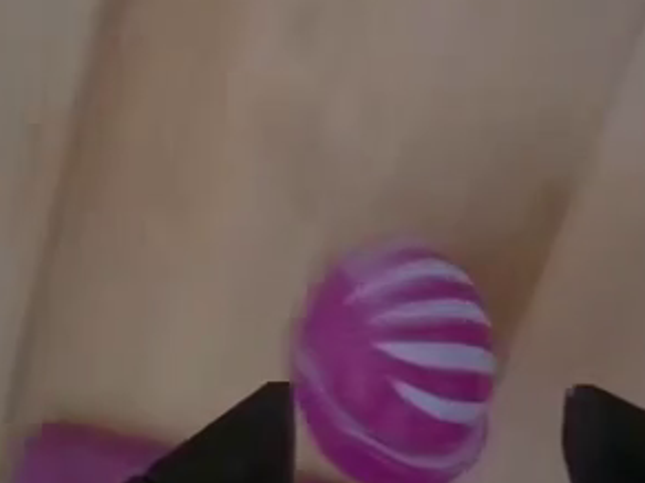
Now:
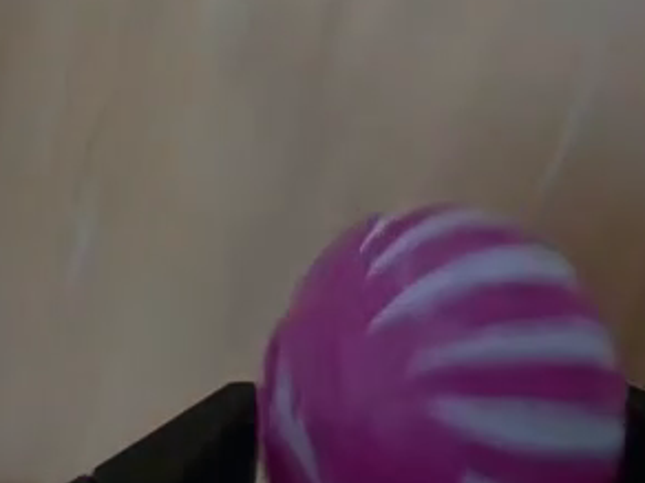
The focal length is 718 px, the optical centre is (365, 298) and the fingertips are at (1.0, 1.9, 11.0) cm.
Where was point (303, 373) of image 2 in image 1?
[318, 354]
